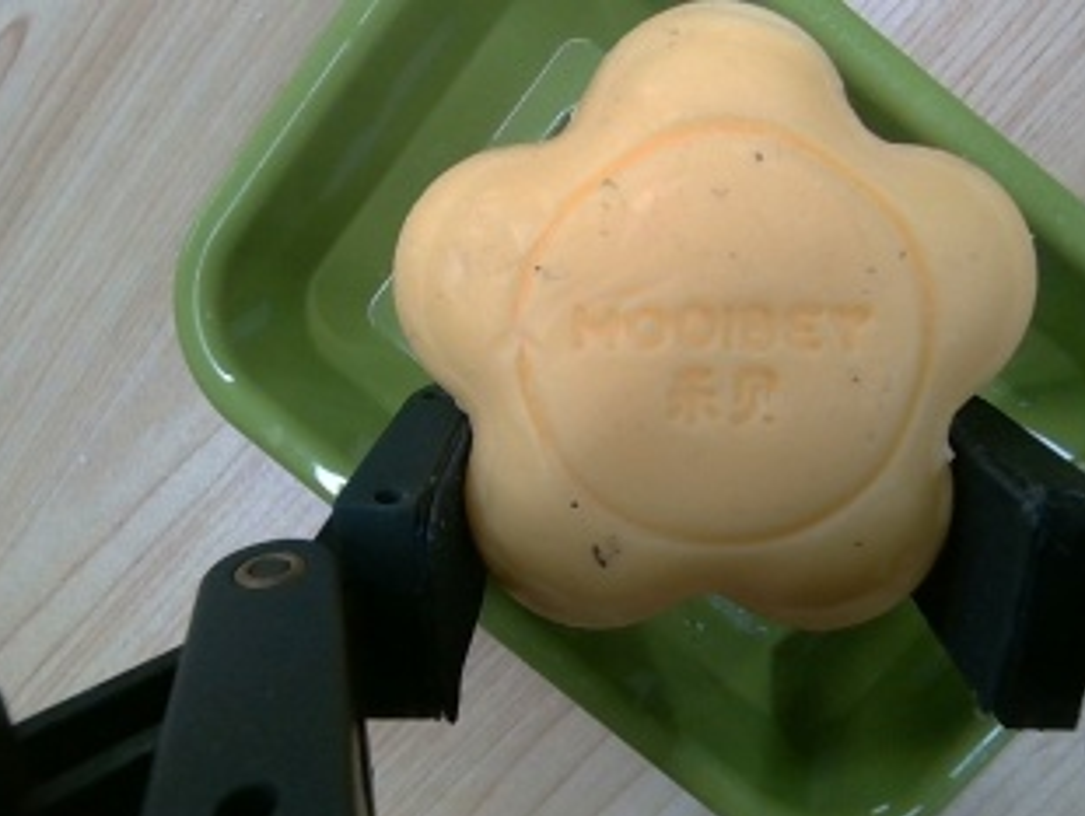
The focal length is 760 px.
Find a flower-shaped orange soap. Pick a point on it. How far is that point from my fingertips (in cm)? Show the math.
Where the fingertips would meet: at (680, 434), depth ≈ 11.2 cm
Flower-shaped orange soap: at (719, 285), depth ≈ 5.8 cm
Ahead = object depth − fingertip depth = 5.8 − 11.2 = -5.4 cm
Right of the fingertips ≈ -0.2 cm
Down from the fingertips ≈ -1.2 cm
Distance = √(ahead² + right² + down²) = √((-5.4)² + (-0.2)² + (-1.2)²) = 5.5 cm
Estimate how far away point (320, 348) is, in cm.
11.4
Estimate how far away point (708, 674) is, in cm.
11.6
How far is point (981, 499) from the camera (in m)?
0.072
